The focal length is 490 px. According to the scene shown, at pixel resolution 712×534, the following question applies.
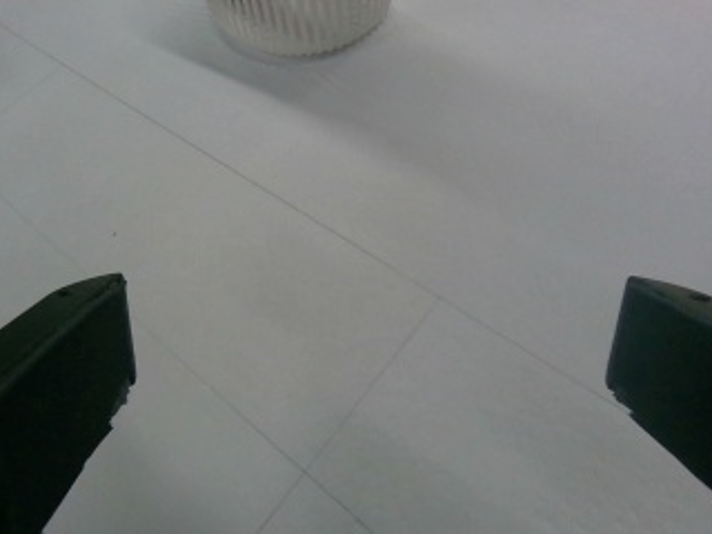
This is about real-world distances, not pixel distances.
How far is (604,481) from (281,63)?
276mm

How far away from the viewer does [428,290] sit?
0.221 metres

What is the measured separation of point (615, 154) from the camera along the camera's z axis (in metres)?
0.249

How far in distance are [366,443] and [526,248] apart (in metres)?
0.114

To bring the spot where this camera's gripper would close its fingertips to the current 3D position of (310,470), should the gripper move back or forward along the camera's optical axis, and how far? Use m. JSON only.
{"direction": "forward", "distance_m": 0.075}

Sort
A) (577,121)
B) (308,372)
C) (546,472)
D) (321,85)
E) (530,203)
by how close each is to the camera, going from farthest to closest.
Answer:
(321,85), (577,121), (530,203), (308,372), (546,472)

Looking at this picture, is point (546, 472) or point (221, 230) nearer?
point (546, 472)

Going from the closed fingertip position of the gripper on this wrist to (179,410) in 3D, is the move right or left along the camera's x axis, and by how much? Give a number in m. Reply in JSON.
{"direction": "left", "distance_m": 0.077}

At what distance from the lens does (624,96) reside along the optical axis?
0.267m

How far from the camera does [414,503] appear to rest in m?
0.180

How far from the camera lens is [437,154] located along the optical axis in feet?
0.846

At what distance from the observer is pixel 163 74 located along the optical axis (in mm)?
308

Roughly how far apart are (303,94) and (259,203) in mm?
81

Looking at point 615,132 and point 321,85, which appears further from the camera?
point 321,85

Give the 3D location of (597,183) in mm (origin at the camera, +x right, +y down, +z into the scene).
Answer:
(117, -41, 242)

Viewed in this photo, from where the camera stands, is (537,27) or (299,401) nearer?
(299,401)

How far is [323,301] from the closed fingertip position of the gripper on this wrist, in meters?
0.110

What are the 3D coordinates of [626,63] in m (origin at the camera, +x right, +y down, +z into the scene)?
(0.150, -0.114, 0.278)

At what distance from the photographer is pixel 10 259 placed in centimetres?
24.6

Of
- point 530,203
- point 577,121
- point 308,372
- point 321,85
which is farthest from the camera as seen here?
point 321,85

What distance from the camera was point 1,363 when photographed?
5.9cm

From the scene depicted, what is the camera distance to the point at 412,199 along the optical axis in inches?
9.64

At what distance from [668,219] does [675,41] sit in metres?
0.125

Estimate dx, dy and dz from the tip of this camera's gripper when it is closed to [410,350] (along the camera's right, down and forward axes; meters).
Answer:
(0.022, 0.029, 0.095)

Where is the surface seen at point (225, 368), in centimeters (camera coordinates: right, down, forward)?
(-5.7, 4.4, 20.9)

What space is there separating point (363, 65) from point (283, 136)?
70 mm

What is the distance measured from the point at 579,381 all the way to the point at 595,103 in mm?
155
